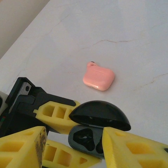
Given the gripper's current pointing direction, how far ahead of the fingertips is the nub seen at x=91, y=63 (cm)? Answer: Something like 21.5 cm.
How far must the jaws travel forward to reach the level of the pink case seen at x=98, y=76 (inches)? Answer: The pink case seen at x=98, y=76 is 6.7 in ahead.
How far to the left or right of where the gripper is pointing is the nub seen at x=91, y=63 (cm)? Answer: It comes to 3.7 cm right.
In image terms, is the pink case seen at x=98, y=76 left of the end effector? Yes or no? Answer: no
